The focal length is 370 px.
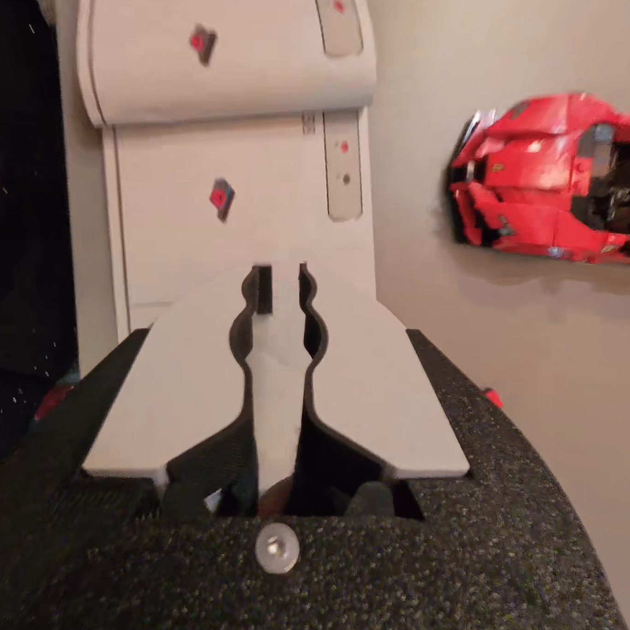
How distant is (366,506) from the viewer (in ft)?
0.200

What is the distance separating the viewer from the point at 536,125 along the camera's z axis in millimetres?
164

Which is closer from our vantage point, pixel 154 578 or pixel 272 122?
pixel 154 578

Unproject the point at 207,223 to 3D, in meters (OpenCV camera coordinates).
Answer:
(-0.054, -0.046, 0.174)

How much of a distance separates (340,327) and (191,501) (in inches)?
2.08

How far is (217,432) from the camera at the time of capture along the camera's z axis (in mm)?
69

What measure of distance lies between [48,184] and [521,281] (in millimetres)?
251

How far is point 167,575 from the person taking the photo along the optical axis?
0.048m

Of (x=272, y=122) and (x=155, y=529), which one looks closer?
(x=155, y=529)

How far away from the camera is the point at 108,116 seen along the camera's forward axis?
0.151 m

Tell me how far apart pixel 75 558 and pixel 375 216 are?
6.69 inches

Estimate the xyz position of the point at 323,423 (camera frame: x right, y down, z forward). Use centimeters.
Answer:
(0.1, 2.0, 7.3)

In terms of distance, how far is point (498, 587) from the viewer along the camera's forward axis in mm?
51

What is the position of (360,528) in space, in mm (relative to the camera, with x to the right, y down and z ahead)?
(6, 29, 55)

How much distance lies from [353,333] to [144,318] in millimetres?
121

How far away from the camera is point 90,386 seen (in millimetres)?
75

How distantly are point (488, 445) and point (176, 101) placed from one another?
6.64 inches

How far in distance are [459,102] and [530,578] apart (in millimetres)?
197

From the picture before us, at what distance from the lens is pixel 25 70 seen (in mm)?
175

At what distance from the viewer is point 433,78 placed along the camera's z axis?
0.600 ft

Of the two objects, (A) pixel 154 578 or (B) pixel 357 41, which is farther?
(B) pixel 357 41
